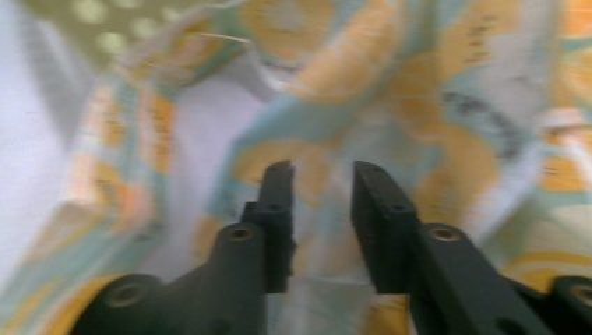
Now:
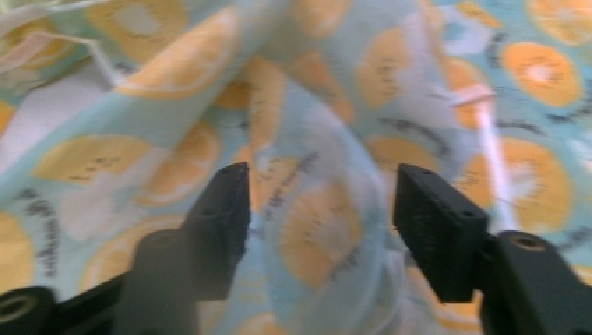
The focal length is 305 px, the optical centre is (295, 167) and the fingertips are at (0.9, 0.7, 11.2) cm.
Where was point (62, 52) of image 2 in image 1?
[212, 49]
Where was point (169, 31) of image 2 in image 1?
[314, 24]
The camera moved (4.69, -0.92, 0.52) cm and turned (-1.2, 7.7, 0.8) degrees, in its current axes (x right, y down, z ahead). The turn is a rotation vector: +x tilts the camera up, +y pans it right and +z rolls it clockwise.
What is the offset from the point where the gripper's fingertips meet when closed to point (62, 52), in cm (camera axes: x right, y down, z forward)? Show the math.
Match in image 1: (212, 49)
Lens distortion: small
With the camera's turn undone = (212, 49) rotated by (1.2, -7.7, -0.8) degrees = (163, 37)
Parallax in x = 163 - 62 = 101 px
Pixels from centre = 163 - 295 = -132 px
Depth = (focal length * move right - pixels from centre * move ahead) / parallax = (305 * 4.69 - (-132) * 0.52) / 101 = (1430.45 - (-68.64)) / 101 = 1499.09 / 101 = 14.8 cm
Right of the camera = (x - centre x) * depth / focal length = (62 - 295) * 14.8 / 305 = -11.3 cm
Down from the camera = (y - centre y) * depth / focal length = (52 - 167) * 14.8 / 305 = -5.6 cm
From the fingertips = (right, down, depth) - fingertips = (-11.3, -5.6, 14.8) - (0.9, 0.7, 11.2) = (-12.2, -6.3, 3.6) cm
Between the fingers? no
